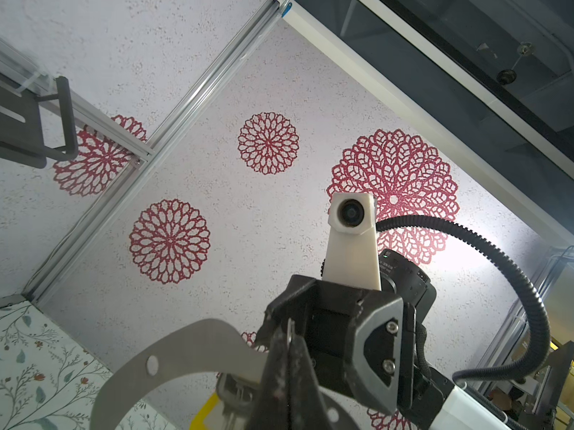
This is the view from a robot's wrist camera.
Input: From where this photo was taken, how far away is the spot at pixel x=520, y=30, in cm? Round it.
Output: 159
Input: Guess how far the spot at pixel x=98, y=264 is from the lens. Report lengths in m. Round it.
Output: 0.63
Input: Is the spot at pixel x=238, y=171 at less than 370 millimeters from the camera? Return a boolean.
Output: False
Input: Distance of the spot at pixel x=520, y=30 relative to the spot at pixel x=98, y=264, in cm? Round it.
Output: 258
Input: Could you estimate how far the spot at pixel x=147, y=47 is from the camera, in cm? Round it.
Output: 46
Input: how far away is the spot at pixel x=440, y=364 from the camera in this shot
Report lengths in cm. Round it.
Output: 67
